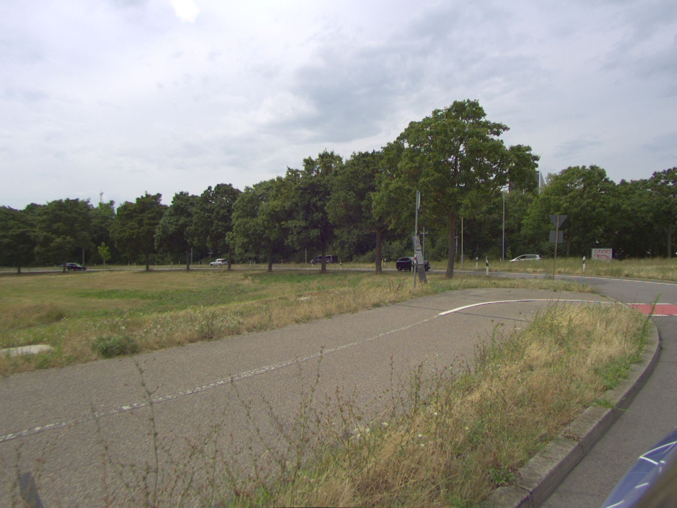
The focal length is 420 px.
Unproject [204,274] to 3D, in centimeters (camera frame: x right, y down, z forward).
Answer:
(-1996, 295, 6131)

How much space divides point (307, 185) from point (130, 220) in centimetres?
4914

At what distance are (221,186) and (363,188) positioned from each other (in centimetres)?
3760

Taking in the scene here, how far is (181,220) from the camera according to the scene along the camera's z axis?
6885 cm

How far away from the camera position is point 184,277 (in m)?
59.3

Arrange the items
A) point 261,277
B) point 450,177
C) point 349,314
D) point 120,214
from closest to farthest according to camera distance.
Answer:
point 349,314
point 450,177
point 261,277
point 120,214

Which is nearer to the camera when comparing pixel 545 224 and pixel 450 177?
pixel 450 177

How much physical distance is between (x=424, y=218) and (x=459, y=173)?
5.07 m

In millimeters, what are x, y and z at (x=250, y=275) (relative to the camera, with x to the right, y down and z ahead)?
(-11325, 2673, 53389)

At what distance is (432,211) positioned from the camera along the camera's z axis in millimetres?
29787

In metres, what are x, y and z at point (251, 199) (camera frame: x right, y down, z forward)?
(-11.29, -6.79, 53.78)

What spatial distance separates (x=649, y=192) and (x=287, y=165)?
1942 inches

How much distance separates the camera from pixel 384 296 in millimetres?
10842

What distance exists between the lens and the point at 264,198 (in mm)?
53635

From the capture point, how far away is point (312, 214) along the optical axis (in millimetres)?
42314

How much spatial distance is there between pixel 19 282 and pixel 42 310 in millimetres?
48765

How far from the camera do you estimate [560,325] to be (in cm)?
766

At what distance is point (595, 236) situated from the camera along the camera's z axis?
64219mm

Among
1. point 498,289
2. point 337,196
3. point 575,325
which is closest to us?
point 575,325

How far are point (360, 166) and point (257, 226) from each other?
19.8m

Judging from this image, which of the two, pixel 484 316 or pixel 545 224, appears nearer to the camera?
pixel 484 316

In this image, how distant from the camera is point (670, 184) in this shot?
175 feet

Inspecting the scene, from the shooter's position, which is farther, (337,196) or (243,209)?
(243,209)
